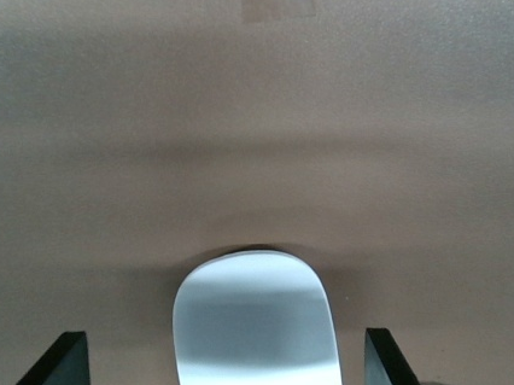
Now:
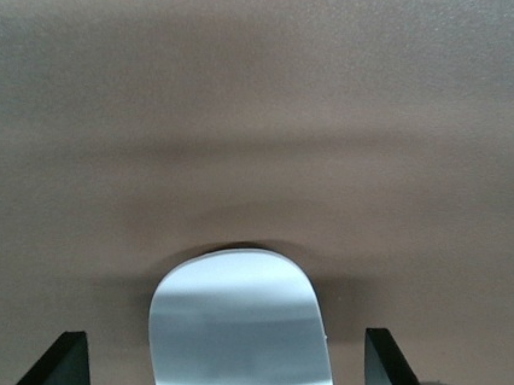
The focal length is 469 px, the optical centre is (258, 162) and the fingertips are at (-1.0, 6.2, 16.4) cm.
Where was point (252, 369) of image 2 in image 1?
[267, 360]
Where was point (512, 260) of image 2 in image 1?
[506, 263]
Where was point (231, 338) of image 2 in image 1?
[247, 332]
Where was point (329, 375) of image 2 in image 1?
[337, 367]
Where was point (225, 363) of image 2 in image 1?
[242, 355]
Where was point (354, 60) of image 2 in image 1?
[362, 80]
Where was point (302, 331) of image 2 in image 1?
[313, 327]
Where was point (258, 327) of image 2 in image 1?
[272, 322]
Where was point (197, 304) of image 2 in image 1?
[216, 301]
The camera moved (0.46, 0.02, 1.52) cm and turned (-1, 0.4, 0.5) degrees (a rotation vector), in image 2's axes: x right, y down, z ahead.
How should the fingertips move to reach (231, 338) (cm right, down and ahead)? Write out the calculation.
In image 1: (247, 332)
Lens distortion: small
With the camera's turn undone = (247, 332) rotated by (1, -0.4, -0.5) degrees = (245, 323)
Parallax in y = 323 - 338 = -15 px
Pixels from centre = 323 - 162 = 161 px
Depth = (focal length × move down - pixels from centre × move ahead) / parallax = (469 × 0.02 - 161 × 1.52) / (-15) = (9.38 - 244.72) / (-15) = -235.34 / (-15) = 15.7 cm
Right of the camera = (x - centre x) × depth / focal length = (231 - 258) × 15.7 / 469 = -0.9 cm
Down from the camera = (y - centre y) × depth / focal length = (338 - 162) × 15.7 / 469 = 5.9 cm
Offset = (right, down, depth) - fingertips = (-0.9, 5.9, 15.7) - (-1.0, 6.2, 16.4) = (0.1, -0.3, -0.7) cm
Between the fingers? yes
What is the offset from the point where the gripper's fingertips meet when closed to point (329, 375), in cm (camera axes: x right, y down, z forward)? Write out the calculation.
In image 1: (337, 367)
Lens distortion: small
With the camera's turn undone = (337, 367) rotated by (1, -0.4, -0.5) degrees = (335, 356)
Parallax in y = 356 - 375 = -19 px
Pixels from centre = 356 - 162 = 194 px
Depth = (focal length × move down - pixels from centre × move ahead) / parallax = (469 × 0.02 - 194 × 1.52) / (-19) = (9.38 - 294.88) / (-19) = -285.5 / (-19) = 15.0 cm
Right of the camera = (x - centre x) × depth / focal length = (329 - 258) × 15.0 / 469 = 2.3 cm
Down from the camera = (y - centre y) × depth / focal length = (375 - 162) × 15.0 / 469 = 6.8 cm
Offset = (right, down, depth) - fingertips = (2.3, 6.8, 15.0) - (-1.0, 6.2, 16.4) = (3.3, 0.6, -1.4) cm
Between the fingers? maybe
